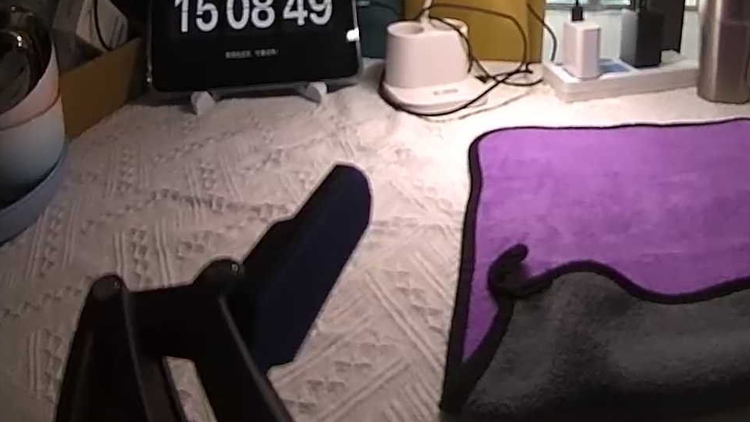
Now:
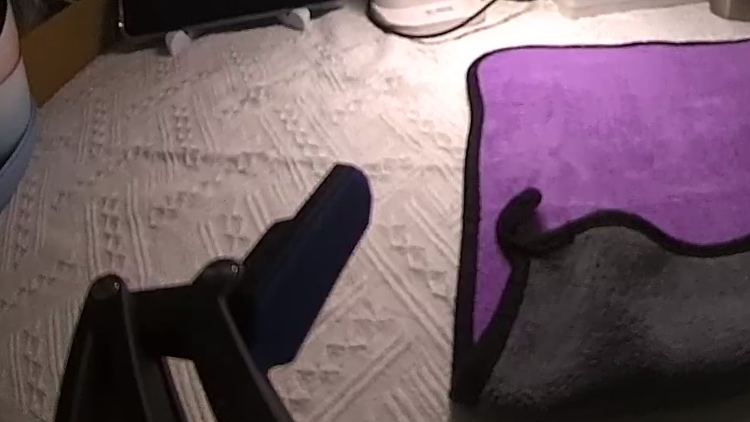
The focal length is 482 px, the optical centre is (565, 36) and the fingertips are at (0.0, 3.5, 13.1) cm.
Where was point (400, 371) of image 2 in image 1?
[397, 386]
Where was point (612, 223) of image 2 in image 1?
[584, 270]
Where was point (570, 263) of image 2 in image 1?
[548, 303]
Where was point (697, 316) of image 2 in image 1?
[654, 348]
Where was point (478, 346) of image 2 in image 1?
[465, 366]
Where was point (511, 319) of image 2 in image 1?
[495, 347]
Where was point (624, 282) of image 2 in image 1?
[590, 316]
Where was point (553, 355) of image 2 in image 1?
[529, 375]
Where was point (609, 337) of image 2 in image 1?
[574, 359]
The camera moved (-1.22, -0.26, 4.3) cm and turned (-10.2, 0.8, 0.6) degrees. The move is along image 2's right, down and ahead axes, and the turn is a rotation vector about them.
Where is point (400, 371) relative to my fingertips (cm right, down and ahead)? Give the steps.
Match in image 1: (397, 386)
Lens distortion: too large to triangulate
Depth ≈ 14.2 cm
Right of the camera ≈ -6.3 cm
Down from the camera ≈ 12.7 cm
From the fingertips = (right, down, depth) − fingertips = (-6.3, 12.7, 14.2) − (0.0, 3.5, 13.1) = (-6.3, 9.2, 1.1) cm
Is that point where the fingertips would close? no
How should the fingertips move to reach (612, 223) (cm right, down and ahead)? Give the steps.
Match in image 1: (584, 270)
Lens distortion: too large to triangulate
Depth ≈ 18.3 cm
Right of the camera ≈ 1.9 cm
Down from the camera ≈ 7.6 cm
From the fingertips = (right, down, depth) − fingertips = (1.9, 7.6, 18.3) − (0.0, 3.5, 13.1) = (1.9, 4.1, 5.2) cm
Is that point where the fingertips would close? no
